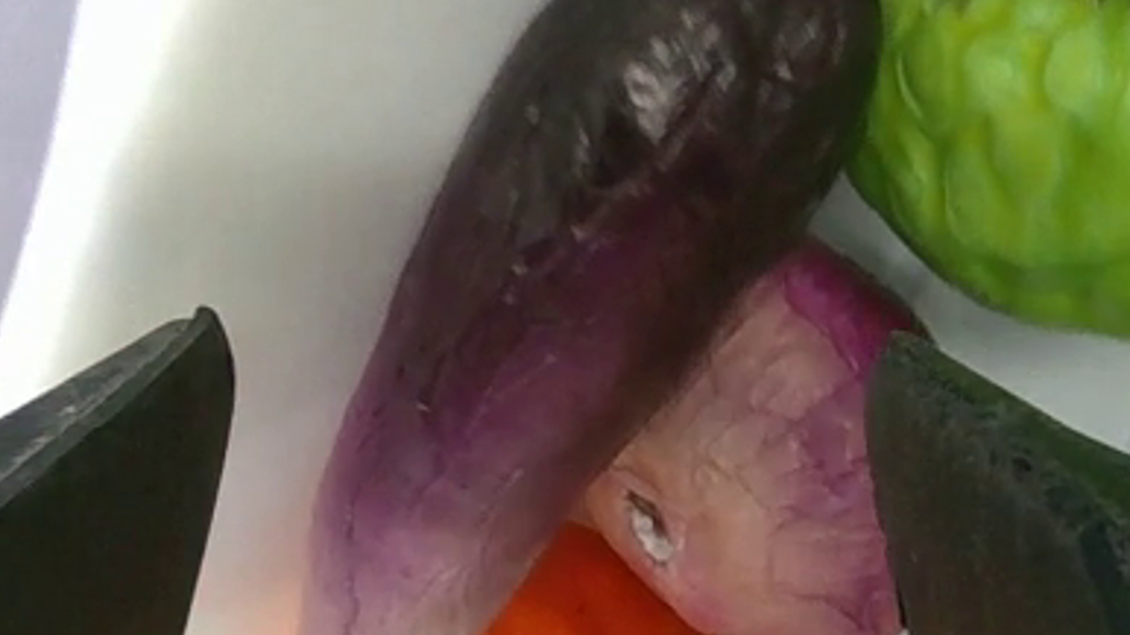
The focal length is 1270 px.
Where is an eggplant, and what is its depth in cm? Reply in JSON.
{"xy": [663, 127], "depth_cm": 15.3}
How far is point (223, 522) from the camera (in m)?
0.186
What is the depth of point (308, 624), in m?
0.195
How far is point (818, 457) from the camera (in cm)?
18.0
